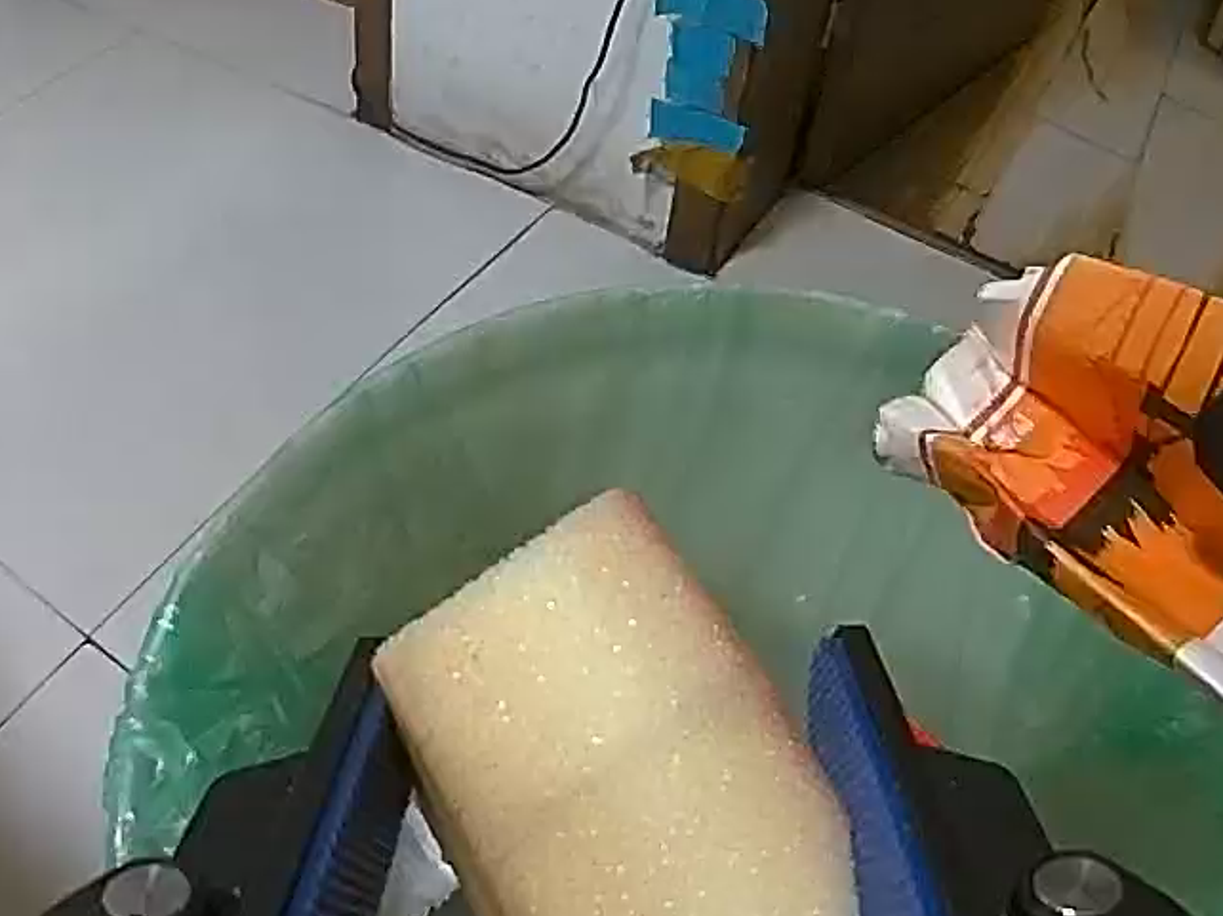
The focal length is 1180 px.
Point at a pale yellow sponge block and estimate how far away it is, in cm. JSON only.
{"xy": [642, 829], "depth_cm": 9.9}
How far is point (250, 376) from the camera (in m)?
1.217
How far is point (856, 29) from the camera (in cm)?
142.9
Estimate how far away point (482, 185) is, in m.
1.493
